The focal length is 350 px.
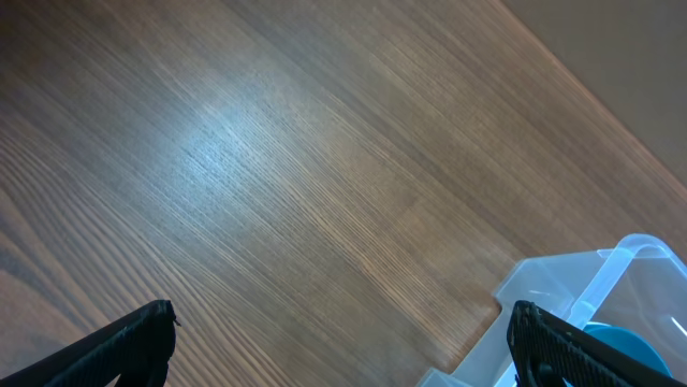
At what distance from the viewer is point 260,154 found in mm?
360

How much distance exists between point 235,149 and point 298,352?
210mm

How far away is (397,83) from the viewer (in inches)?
15.88

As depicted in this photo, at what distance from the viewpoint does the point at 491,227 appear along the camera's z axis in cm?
39.6

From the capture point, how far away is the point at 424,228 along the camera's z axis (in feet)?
1.25

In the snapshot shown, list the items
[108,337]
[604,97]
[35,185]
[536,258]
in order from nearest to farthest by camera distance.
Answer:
[108,337]
[35,185]
[536,258]
[604,97]

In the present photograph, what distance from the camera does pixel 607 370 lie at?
0.06 m

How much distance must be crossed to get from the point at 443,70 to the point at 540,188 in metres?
0.18

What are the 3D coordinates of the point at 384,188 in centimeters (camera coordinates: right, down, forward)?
(4.4, -0.6, 38.0)

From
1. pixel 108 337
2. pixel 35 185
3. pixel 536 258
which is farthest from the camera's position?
pixel 536 258

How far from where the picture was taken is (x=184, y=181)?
34.2 centimetres

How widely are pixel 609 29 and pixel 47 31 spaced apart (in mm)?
678

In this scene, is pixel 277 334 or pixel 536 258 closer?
pixel 277 334

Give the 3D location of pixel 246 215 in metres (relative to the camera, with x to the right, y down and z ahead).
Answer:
(-0.098, 0.021, 0.348)

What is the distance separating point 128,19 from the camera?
357 millimetres

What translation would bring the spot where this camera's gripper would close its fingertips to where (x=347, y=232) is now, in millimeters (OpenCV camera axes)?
(4, 6, 269)

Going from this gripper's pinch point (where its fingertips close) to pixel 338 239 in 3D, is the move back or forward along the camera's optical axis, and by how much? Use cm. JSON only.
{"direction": "forward", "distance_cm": 26.6}

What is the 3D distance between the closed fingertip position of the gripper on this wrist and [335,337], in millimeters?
272

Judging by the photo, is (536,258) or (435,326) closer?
(435,326)

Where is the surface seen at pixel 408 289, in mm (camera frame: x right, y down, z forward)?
(67, 100, 367)

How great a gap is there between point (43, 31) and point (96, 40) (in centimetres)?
4.7

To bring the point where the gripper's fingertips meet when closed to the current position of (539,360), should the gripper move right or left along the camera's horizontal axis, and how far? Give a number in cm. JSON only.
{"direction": "right", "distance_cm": 4.7}

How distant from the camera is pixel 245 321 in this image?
1.090ft

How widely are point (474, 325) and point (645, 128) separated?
1.180 ft

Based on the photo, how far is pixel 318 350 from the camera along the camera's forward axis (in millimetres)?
340

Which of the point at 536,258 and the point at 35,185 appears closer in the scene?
the point at 35,185

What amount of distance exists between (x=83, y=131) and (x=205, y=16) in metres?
0.17
